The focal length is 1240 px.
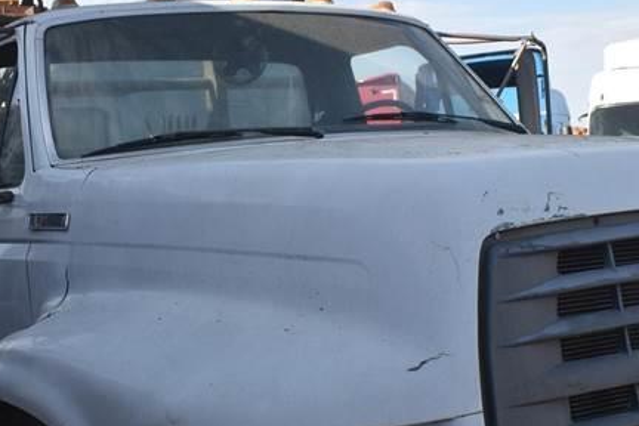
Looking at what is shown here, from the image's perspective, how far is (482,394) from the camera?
2.45m

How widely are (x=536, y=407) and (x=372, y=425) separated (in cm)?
35

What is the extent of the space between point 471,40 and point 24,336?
249cm

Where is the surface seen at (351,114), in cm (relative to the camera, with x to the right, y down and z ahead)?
(10, -31, 401)

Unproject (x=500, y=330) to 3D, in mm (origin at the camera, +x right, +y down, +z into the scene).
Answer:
(359, 234, 2479)

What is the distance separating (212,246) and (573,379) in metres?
0.90

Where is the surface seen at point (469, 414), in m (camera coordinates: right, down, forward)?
(0.29, 0.39, 2.43)

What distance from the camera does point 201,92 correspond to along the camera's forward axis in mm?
3905

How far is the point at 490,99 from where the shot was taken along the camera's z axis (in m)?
4.54

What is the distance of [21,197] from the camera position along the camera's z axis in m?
3.80

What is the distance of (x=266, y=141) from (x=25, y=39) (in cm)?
100

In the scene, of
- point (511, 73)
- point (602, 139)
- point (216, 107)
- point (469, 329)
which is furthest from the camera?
point (511, 73)

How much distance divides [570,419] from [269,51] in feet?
6.40

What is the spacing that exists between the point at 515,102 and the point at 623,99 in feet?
38.7

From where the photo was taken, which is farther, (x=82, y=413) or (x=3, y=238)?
(x=3, y=238)

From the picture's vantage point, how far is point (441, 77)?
449 centimetres

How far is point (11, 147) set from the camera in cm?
405

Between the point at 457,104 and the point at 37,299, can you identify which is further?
the point at 457,104

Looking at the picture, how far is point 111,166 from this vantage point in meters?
3.50

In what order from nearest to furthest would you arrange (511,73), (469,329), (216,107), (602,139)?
(469,329) → (602,139) → (216,107) → (511,73)

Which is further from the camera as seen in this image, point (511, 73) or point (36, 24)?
point (511, 73)

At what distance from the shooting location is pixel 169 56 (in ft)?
13.1

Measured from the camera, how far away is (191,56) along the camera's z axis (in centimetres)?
400
